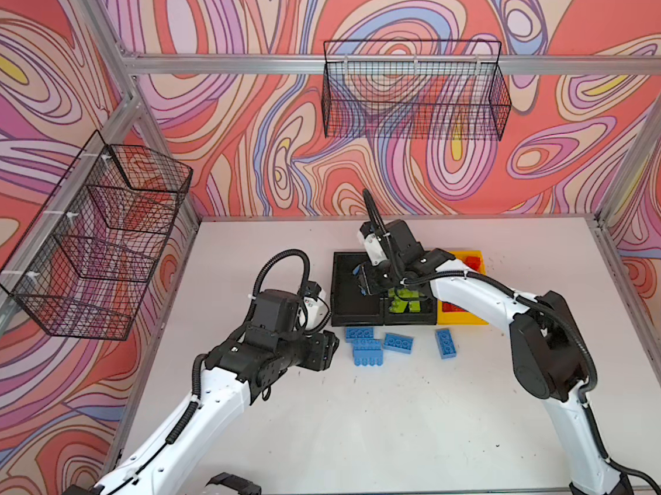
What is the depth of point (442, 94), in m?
1.005
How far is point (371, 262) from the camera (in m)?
0.882
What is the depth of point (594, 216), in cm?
128.8
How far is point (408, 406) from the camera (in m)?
0.894
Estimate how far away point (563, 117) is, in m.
1.063
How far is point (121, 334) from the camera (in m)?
0.692
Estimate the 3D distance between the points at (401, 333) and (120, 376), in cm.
61.7
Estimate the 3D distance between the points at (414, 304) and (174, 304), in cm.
59.5
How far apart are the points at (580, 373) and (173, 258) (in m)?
1.035
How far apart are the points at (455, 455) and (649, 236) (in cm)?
74.0
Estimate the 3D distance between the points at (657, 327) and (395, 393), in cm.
67.2
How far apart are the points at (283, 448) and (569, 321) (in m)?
0.594
